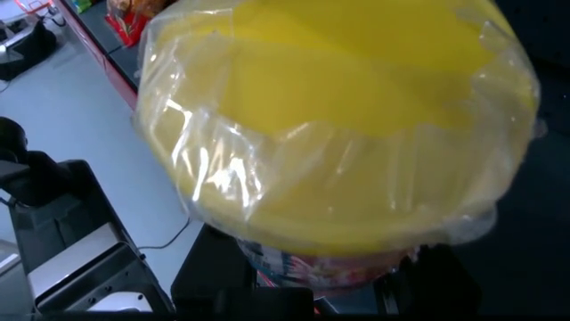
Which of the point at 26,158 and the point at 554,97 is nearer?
the point at 554,97

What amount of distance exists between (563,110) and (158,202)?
147.9cm

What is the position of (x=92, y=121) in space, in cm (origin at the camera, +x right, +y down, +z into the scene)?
(-121.9, -24.9, 183.3)

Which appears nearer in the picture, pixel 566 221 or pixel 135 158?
pixel 566 221

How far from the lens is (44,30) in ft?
8.171

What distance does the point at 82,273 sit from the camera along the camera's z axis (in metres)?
0.448

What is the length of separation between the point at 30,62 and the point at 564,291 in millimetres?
3368

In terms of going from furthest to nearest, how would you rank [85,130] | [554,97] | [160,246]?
1. [85,130]
2. [160,246]
3. [554,97]

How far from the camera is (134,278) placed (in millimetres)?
464

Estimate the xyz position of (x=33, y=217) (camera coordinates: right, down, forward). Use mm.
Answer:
(-444, 100, 509)

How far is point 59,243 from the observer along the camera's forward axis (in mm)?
477

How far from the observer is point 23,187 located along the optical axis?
48.5 cm

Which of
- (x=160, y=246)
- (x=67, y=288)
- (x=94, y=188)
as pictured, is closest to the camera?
(x=67, y=288)

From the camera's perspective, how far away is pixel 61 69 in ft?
7.324

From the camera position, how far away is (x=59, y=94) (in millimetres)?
2067

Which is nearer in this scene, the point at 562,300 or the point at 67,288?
the point at 562,300

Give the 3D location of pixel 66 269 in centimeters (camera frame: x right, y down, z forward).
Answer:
(-33.7, 16.9, 44.6)

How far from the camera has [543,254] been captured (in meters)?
0.241

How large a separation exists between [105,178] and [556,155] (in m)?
1.797

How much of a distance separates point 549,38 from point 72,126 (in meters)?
2.261

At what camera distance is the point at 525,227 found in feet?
0.833

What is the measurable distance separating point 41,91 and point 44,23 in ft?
3.039

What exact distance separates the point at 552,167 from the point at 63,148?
2.193m
